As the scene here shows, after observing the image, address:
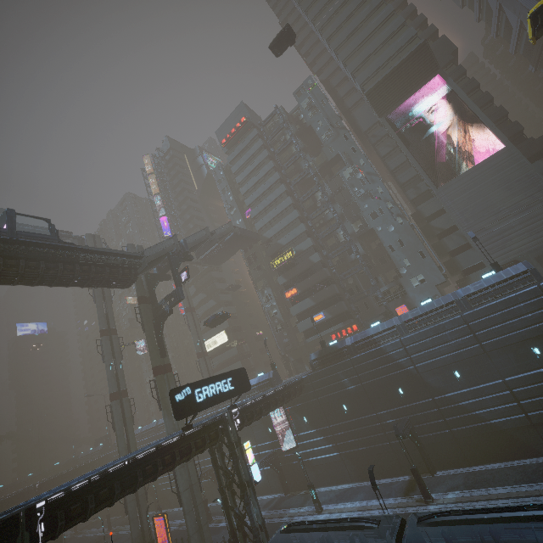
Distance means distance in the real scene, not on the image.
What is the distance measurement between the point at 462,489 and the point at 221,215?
7221 cm

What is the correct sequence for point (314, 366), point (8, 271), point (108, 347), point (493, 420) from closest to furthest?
1. point (8, 271)
2. point (493, 420)
3. point (314, 366)
4. point (108, 347)

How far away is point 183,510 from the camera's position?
87.0 ft

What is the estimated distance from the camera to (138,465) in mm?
16812

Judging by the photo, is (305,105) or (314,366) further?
(305,105)

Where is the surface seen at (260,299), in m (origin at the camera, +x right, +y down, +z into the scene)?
(-2.04, 5.47, 52.28)

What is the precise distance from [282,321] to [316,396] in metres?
18.0

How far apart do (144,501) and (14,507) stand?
24432 mm

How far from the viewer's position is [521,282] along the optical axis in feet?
76.6

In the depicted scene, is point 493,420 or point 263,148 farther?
point 263,148

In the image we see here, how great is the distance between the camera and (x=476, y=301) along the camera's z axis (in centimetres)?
2512

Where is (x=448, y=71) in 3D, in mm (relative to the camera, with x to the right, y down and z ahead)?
(26327, -29736, 40406)

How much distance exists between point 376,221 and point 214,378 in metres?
34.1

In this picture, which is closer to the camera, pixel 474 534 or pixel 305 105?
pixel 474 534

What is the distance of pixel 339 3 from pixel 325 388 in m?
59.3

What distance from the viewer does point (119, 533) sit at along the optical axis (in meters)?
45.2

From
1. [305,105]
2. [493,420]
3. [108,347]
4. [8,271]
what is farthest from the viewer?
[305,105]

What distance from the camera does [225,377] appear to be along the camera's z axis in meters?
22.3

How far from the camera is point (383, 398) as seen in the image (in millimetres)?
28750

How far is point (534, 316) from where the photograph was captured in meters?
22.4

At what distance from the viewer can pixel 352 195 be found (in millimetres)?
45469

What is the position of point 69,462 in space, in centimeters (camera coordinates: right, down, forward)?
(-5316, 5047, 7162)

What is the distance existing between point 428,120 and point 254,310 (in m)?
54.7
